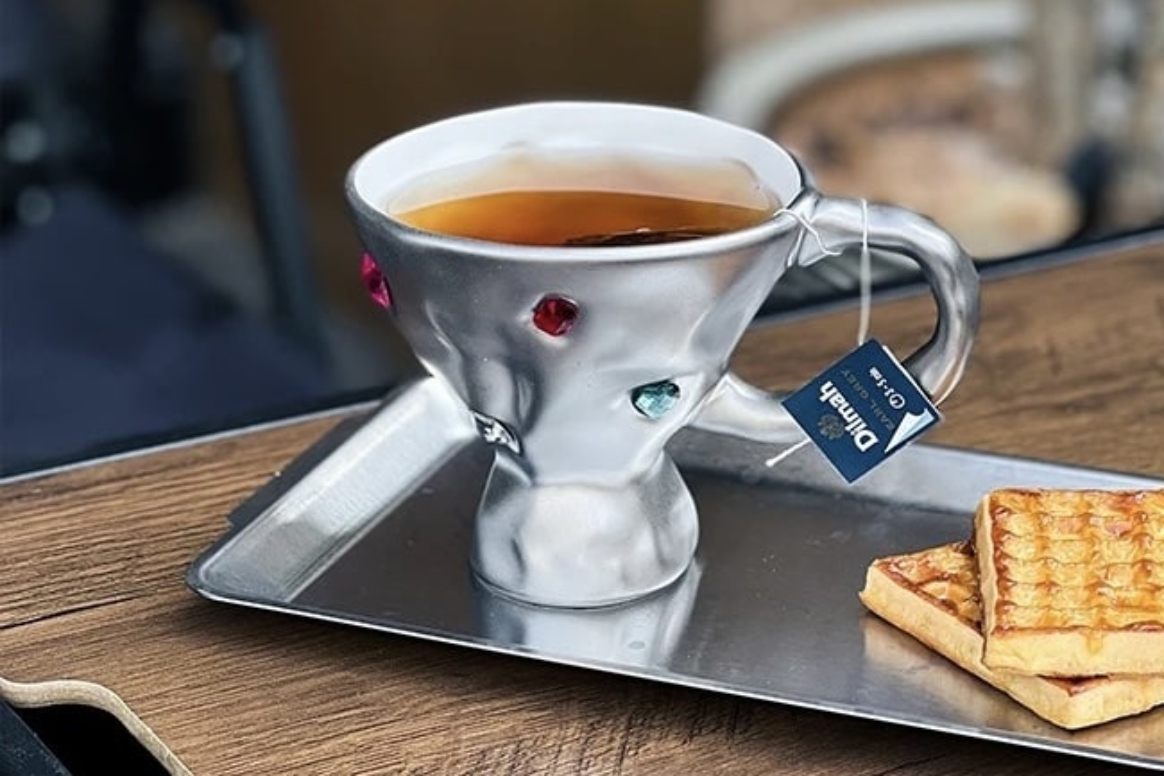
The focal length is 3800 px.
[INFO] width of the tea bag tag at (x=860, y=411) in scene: 2.7 cm
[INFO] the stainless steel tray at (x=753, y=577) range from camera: 92.8 cm
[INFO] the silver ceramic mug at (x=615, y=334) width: 12.2 cm
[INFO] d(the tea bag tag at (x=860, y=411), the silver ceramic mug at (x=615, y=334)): 7.9 cm
